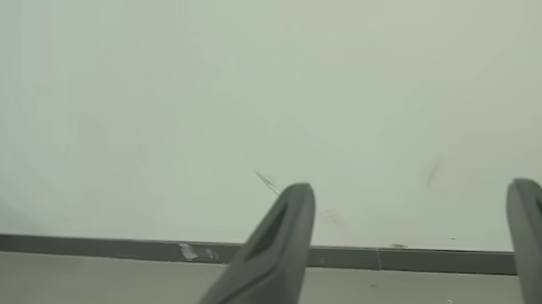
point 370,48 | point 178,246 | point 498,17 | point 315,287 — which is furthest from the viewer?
point 178,246

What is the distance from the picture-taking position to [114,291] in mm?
922

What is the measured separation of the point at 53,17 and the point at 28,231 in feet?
1.701

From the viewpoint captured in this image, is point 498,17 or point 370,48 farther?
point 370,48

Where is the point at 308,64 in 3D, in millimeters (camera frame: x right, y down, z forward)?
(49, -109, 624)

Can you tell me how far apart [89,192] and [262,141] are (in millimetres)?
380

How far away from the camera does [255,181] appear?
0.770 m

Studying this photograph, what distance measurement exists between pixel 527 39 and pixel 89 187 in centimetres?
75.3

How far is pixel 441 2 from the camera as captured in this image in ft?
1.684

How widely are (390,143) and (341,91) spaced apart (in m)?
0.094

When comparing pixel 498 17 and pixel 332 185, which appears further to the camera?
pixel 332 185

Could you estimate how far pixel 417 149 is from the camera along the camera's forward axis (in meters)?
0.624

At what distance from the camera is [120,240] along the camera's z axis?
988 millimetres

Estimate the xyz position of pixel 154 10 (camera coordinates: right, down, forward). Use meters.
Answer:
(-0.142, -0.178, 0.676)

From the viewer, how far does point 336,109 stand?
643 mm

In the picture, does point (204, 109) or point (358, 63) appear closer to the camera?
point (358, 63)

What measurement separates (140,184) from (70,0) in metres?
0.301

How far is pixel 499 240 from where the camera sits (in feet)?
2.130

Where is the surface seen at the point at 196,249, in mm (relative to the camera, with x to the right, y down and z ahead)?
(-128, 176, 914)

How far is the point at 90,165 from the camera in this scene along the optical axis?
0.900 meters

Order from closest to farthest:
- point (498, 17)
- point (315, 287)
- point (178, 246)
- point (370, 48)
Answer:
point (498, 17) → point (370, 48) → point (315, 287) → point (178, 246)

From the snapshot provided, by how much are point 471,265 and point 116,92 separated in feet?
1.909

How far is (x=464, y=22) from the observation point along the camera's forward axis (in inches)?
20.17
